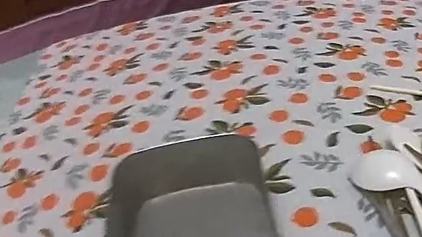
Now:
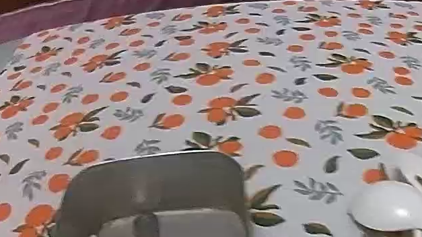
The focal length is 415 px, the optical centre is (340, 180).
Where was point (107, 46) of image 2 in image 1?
[125, 51]
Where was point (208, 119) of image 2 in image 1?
[224, 109]
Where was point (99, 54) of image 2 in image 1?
[119, 58]
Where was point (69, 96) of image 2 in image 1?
[97, 99]
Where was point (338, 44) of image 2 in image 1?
[335, 33]
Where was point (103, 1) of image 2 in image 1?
[111, 7]
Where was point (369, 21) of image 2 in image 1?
[362, 10]
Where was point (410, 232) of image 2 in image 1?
[401, 190]
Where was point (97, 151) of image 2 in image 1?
[130, 143]
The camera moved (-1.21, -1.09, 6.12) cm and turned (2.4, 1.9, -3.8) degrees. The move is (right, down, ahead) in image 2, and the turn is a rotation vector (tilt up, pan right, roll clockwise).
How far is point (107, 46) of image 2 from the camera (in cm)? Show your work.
Match in image 1: (125, 51)
Lens distortion: too large to triangulate
Depth ≈ 48.6 cm
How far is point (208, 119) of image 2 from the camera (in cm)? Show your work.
Match in image 1: (224, 109)
Lens distortion: too large to triangulate
Depth ≈ 37.8 cm
